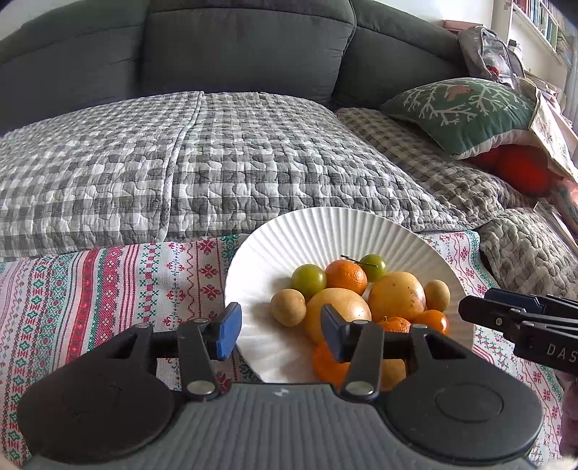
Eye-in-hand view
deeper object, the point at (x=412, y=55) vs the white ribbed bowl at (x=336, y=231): the point at (x=412, y=55)
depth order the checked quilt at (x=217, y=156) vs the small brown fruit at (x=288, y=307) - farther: the checked quilt
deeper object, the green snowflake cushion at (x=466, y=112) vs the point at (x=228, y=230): the green snowflake cushion at (x=466, y=112)
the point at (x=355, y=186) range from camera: 309 millimeters
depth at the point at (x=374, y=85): 656 millimeters
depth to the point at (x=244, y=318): 181 millimeters
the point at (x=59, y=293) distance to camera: 197 millimeters
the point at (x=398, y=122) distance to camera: 605 millimeters
